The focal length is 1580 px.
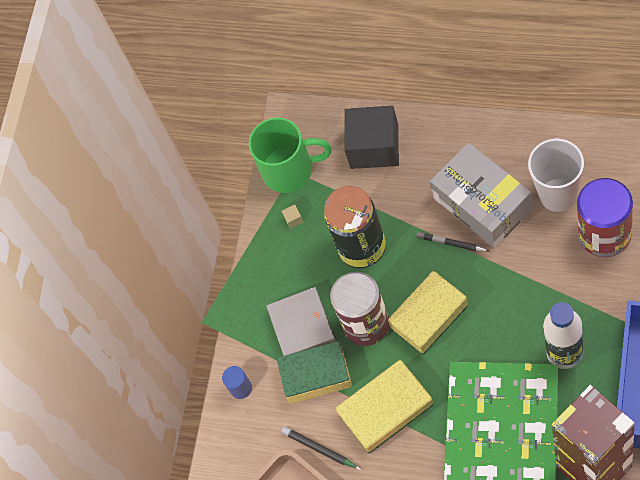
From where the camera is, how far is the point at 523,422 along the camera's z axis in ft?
6.942

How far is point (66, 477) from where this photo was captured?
7.630 ft

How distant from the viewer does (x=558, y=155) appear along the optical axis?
2.211m

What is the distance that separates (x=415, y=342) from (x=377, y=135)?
1.026ft

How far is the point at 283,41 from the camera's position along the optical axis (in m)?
3.148

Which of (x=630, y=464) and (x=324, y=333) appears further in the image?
(x=324, y=333)

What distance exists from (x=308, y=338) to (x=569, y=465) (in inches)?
16.17

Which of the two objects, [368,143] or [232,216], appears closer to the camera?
[368,143]

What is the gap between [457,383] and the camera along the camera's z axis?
2153mm

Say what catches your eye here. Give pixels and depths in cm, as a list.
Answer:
- can (360, 308): 210.6 cm
- sponge (428, 312): 218.1 cm

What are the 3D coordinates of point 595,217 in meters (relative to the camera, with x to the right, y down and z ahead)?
(0.369, -0.030, 2.117)

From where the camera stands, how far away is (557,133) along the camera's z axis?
229.7 cm

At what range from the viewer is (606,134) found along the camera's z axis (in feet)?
7.492

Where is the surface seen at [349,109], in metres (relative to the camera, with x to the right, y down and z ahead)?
(0.043, -0.190, 2.297)

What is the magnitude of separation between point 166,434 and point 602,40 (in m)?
1.115

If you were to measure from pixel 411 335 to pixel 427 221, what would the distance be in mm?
191

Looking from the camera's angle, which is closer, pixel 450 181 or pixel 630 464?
pixel 630 464

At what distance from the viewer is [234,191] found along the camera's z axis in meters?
3.032
